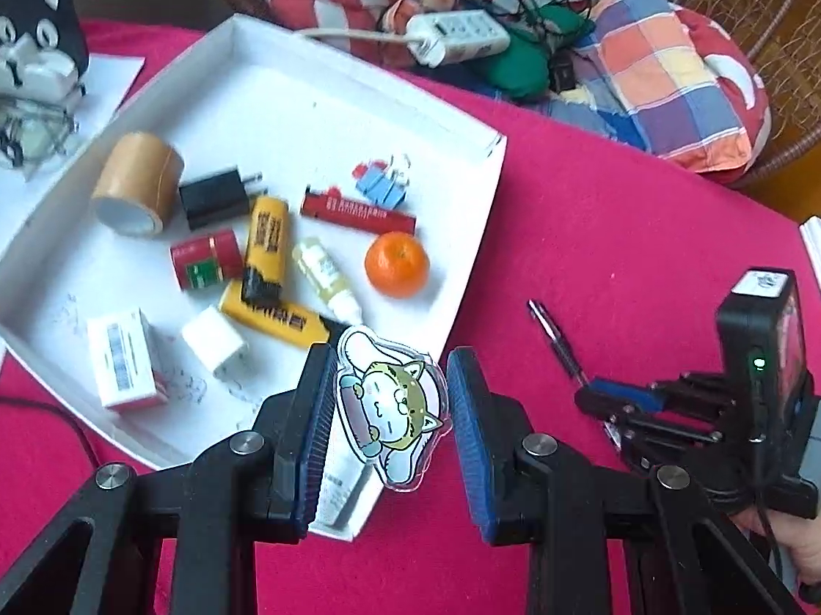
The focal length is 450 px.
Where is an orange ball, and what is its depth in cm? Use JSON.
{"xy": [397, 261], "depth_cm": 27.3}
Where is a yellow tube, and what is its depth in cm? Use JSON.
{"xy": [267, 251], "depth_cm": 26.2}
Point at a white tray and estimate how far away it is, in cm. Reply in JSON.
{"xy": [254, 96], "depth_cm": 34.3}
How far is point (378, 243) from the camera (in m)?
0.28
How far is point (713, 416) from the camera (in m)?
0.20
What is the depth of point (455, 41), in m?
0.41
